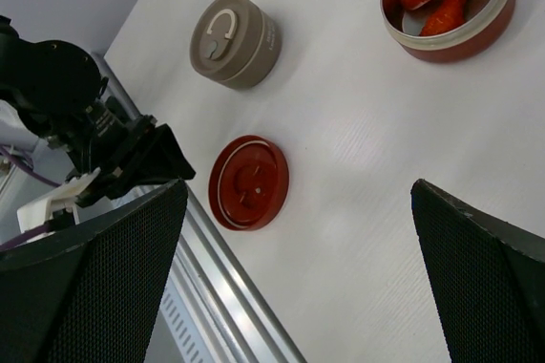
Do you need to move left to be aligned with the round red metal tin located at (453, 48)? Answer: No.
